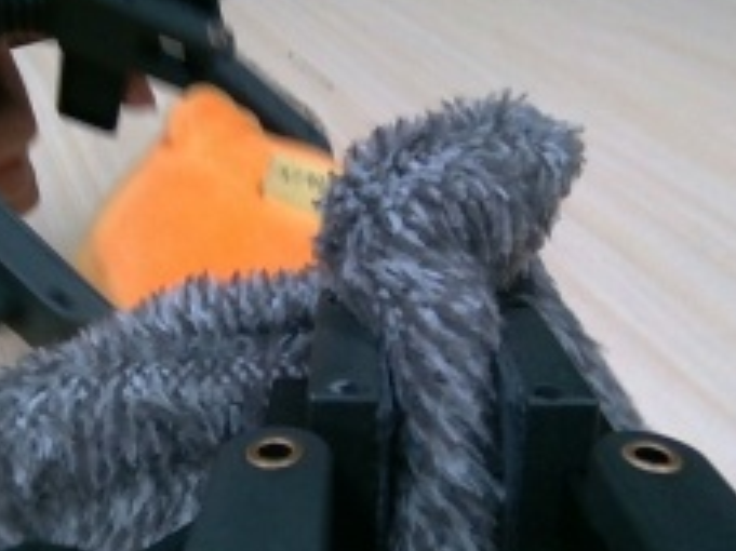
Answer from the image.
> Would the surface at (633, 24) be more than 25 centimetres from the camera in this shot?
Yes.
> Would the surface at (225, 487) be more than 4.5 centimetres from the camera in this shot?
Yes.
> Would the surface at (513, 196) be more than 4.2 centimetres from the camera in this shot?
Yes.
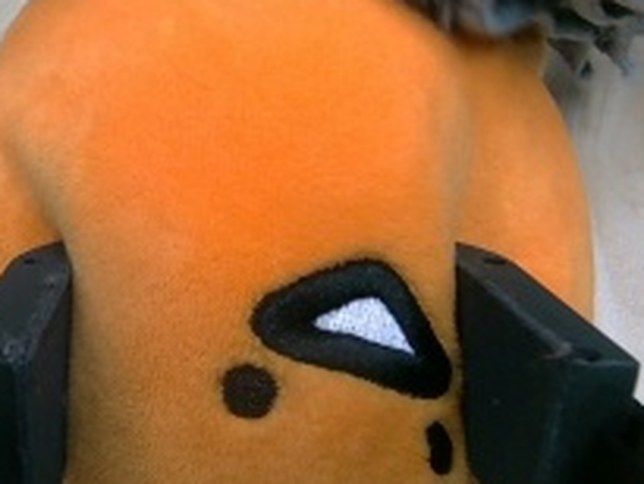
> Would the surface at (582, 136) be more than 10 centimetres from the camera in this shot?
Yes.
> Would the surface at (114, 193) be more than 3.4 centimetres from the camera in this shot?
Yes.
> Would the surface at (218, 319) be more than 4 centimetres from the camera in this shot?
Yes.
